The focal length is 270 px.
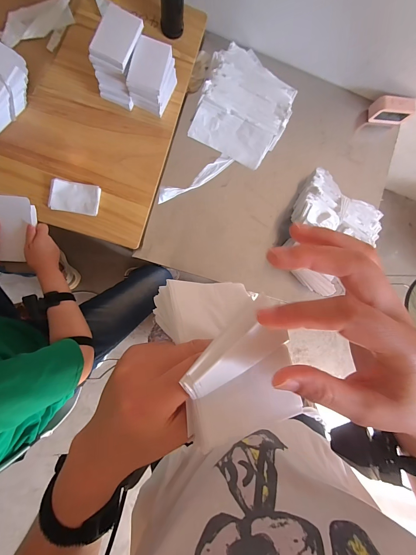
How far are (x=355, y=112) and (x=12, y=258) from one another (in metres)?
1.28

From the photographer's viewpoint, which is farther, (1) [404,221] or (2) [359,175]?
(1) [404,221]

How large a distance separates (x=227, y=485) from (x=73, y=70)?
1.08 meters

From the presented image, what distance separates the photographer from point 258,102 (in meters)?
0.89

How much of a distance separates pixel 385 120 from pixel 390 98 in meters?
0.08

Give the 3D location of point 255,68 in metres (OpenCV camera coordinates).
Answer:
(0.162, -0.711, 0.909)

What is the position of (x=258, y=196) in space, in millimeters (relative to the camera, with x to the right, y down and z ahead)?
(177, -285, 943)

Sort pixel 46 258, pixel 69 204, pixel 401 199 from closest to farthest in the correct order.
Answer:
1. pixel 46 258
2. pixel 69 204
3. pixel 401 199

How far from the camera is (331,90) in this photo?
1032 millimetres

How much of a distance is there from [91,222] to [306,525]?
808 mm

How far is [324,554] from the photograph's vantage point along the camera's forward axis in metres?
0.16

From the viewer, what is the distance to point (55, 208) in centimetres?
77.2

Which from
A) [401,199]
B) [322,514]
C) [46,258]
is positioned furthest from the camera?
[401,199]

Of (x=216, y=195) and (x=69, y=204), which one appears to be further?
(x=216, y=195)

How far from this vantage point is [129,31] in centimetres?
66.0

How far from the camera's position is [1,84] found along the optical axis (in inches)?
26.85

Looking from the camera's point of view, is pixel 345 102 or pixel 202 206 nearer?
pixel 202 206

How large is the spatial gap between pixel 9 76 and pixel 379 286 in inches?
38.20

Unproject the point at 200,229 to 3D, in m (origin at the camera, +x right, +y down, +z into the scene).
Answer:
(-0.025, -0.169, 0.939)

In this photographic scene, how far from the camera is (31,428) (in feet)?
1.90

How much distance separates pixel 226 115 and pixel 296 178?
13.31 inches

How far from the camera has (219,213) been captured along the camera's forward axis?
3.077ft

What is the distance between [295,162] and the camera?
98.6cm
